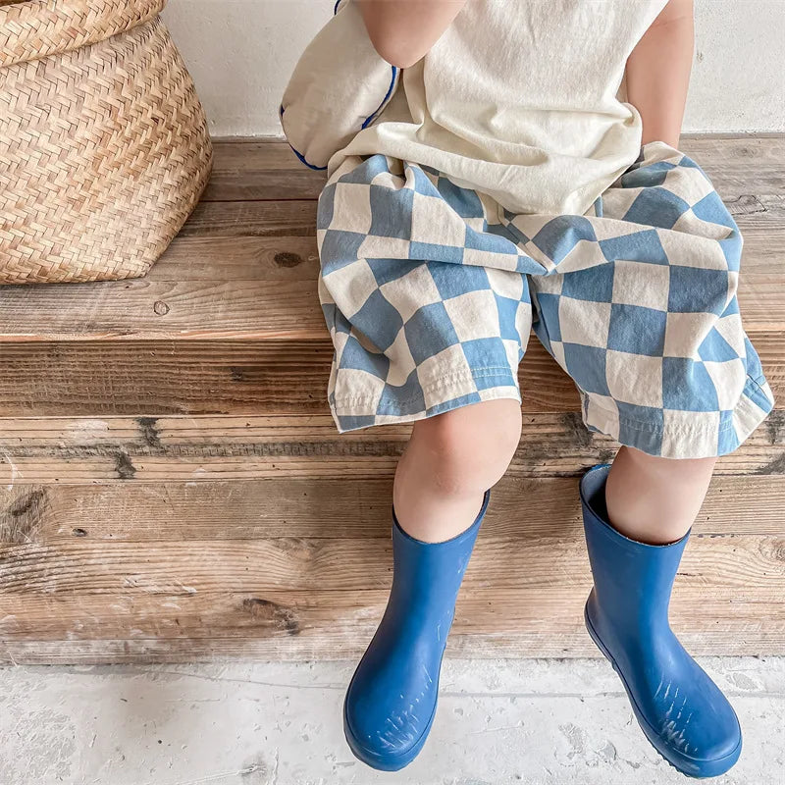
- the blue rain boot at x=654, y=644 measured length: 20.6 cm.
